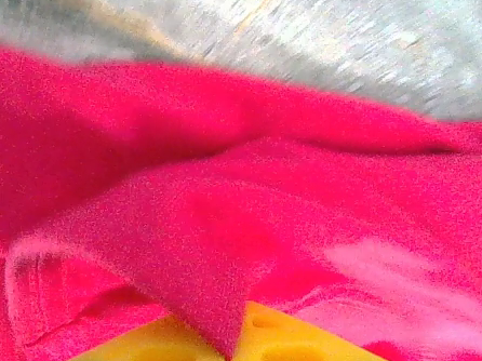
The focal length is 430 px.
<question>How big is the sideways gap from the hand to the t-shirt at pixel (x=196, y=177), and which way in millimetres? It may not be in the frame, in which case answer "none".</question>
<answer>8 mm to the left, more or less.</answer>
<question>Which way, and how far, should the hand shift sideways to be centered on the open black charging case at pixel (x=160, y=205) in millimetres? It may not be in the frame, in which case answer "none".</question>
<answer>none</answer>
